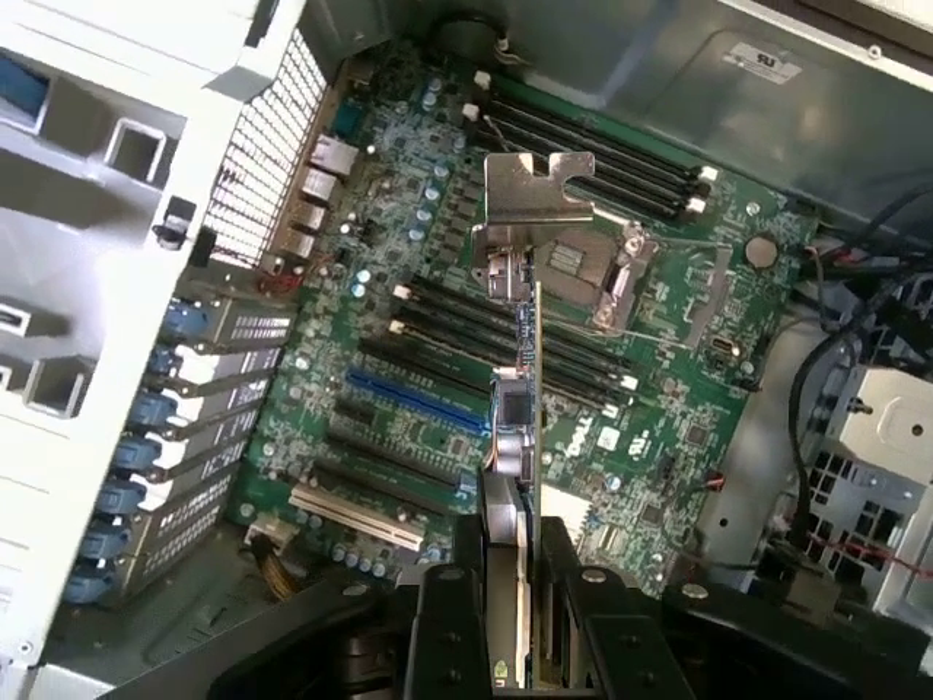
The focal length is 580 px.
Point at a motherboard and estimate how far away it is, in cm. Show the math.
Pixel: (665, 292)
Opposite edges: (304, 277), (733, 433)
Size in pixels = √((733 - 304)² + (433 - 277)²) = 456 px
Actual size ≈ 28.8 cm
Distance from the camera = focal length · actual size / size in pixels = 580 · 28.8 / 456 = 36.6 cm
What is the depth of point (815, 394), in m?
0.377
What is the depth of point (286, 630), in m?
0.087
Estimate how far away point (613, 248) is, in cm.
35.5
